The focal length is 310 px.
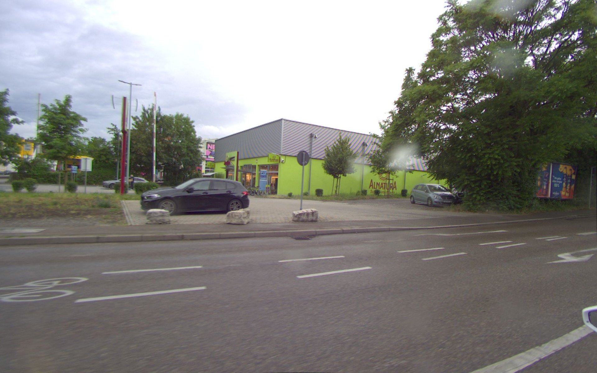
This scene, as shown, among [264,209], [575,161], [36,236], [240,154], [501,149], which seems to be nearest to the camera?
[36,236]

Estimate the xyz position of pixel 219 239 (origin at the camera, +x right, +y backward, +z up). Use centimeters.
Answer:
(-222, -843, -135)

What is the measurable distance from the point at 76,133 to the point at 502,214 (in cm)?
2665

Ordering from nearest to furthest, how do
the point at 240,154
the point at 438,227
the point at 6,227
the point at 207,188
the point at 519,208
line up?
the point at 6,227, the point at 438,227, the point at 207,188, the point at 519,208, the point at 240,154

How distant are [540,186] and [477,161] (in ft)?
31.6

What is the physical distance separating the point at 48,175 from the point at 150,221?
1794 inches

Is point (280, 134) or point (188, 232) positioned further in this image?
point (280, 134)

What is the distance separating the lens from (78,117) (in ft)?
69.2

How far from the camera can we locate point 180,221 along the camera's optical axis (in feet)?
32.9

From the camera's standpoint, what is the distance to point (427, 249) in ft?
24.5

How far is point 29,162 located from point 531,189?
57.4m

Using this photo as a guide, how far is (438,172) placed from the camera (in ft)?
68.6

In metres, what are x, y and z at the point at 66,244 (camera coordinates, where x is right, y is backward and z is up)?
(-5.50, -7.19, -1.25)

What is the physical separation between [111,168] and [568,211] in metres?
54.0

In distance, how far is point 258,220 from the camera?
10.9m

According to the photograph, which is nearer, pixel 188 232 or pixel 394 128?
pixel 188 232

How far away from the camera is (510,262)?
635 centimetres

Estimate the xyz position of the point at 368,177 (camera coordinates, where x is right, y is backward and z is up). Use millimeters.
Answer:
(8283, -37389, 1302)

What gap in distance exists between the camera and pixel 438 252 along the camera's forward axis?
7118 millimetres

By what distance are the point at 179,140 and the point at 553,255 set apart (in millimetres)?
51345

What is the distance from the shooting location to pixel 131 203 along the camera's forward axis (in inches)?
533

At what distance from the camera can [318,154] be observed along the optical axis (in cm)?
3325

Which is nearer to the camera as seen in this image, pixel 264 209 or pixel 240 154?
pixel 264 209
